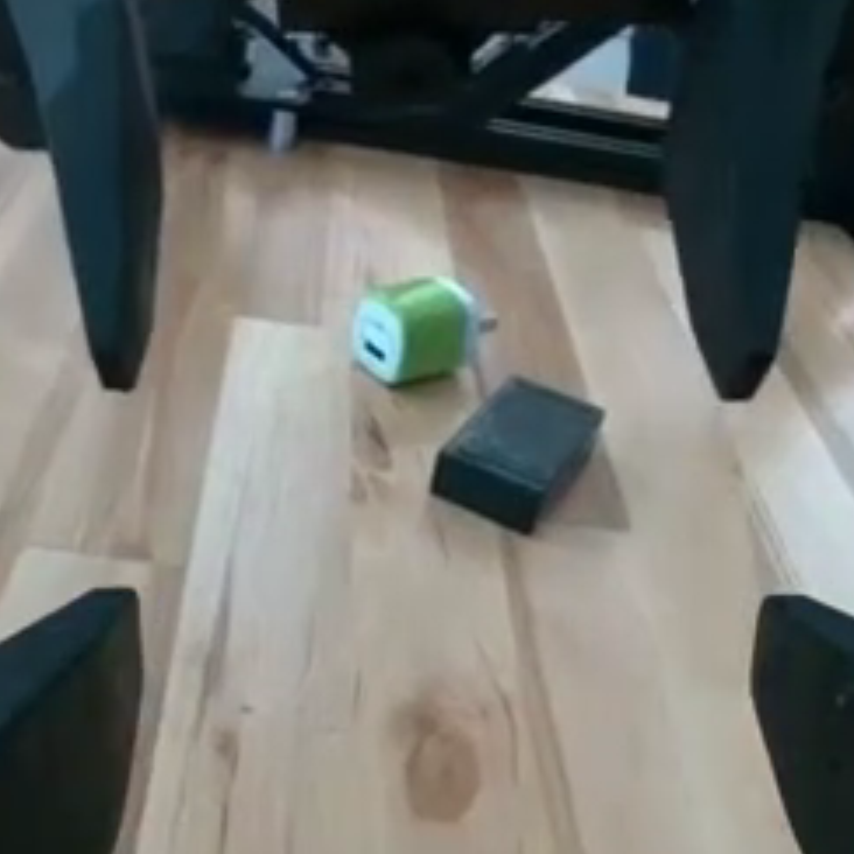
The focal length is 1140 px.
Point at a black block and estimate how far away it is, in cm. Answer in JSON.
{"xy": [512, 456], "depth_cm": 34.7}
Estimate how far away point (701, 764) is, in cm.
27.8
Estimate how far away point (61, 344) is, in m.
0.39
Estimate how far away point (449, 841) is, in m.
0.25
